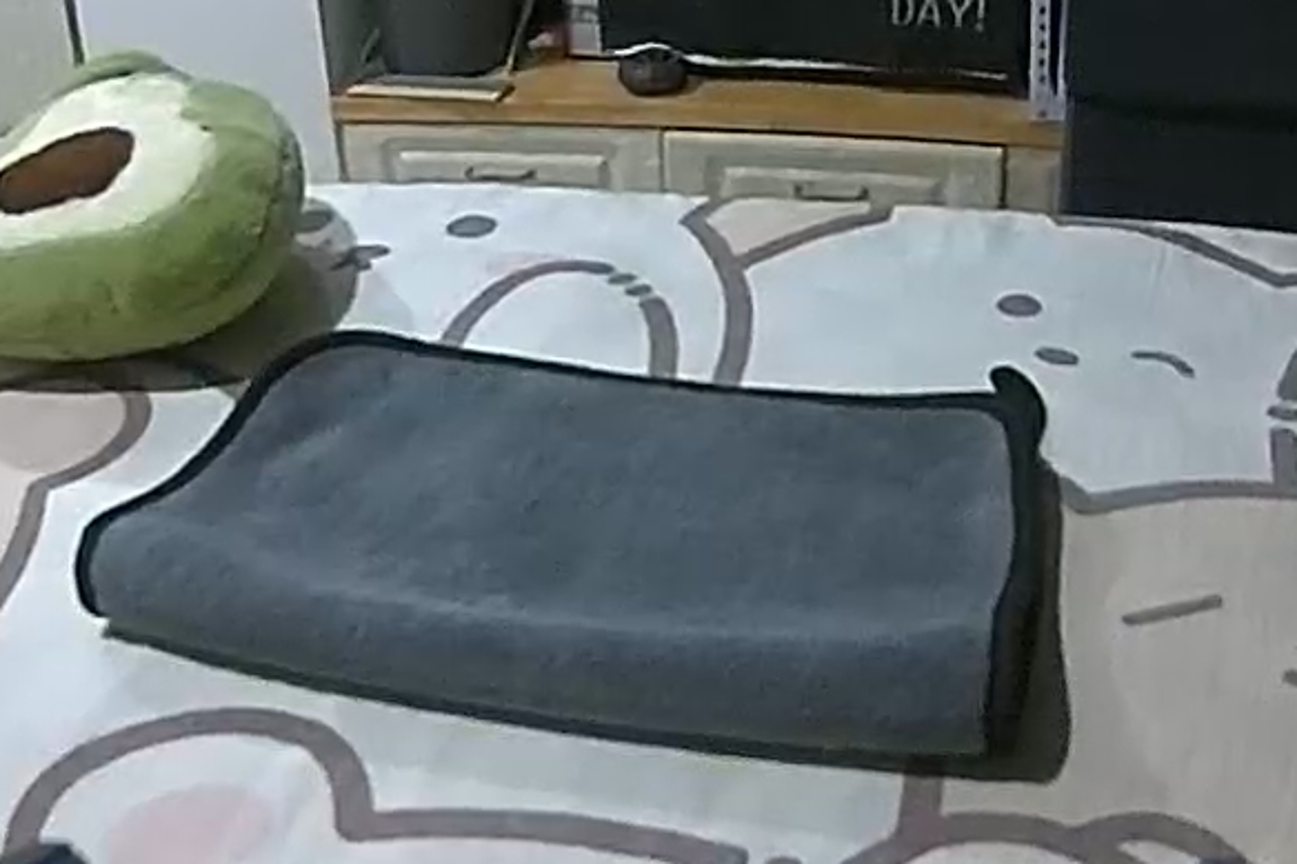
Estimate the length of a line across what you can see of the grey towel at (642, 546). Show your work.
Real size ≈ 30.4 cm
Edges: (101, 517), (1045, 569)
Apparent size = √((1045 − 101)² + (569 − 517)²) = 945 px
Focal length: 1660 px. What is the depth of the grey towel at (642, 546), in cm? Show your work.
Depth = focal length × real size ÷ apparent size = 1660 × 30.4 ÷ 945 = 53.4 cm
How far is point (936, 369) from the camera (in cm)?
64.4
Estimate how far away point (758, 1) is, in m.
2.29
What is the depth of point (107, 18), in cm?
242.5
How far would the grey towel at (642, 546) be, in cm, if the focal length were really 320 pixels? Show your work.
Depth = focal length × real size ÷ apparent size = 320 × 30.4 ÷ 945 = 10.3 cm
